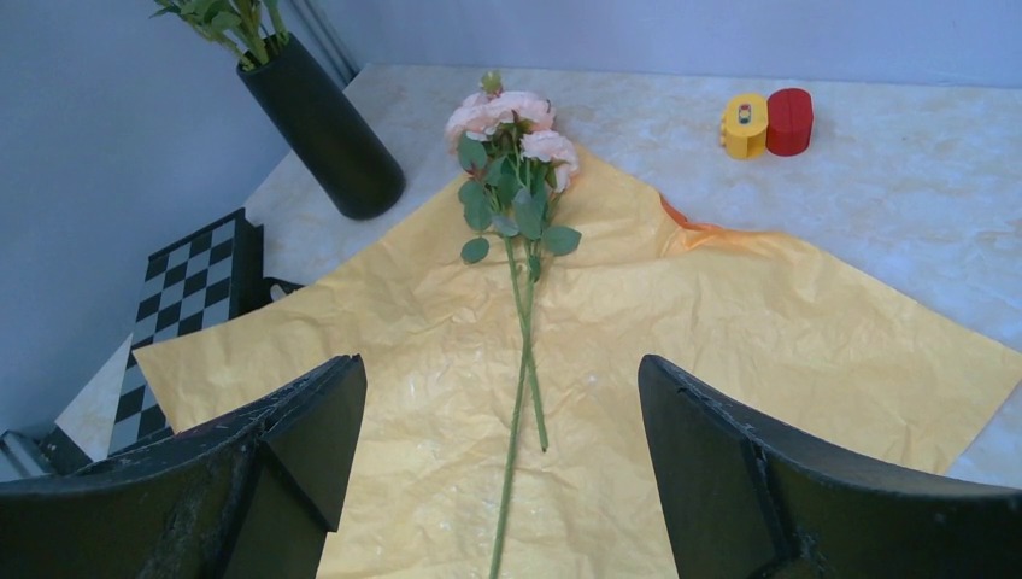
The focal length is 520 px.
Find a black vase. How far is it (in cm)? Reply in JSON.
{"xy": [324, 129], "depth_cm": 56.7}
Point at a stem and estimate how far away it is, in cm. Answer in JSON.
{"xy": [520, 395], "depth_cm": 45.3}
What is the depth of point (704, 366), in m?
0.417
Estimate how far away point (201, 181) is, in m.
0.779
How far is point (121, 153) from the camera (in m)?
0.687
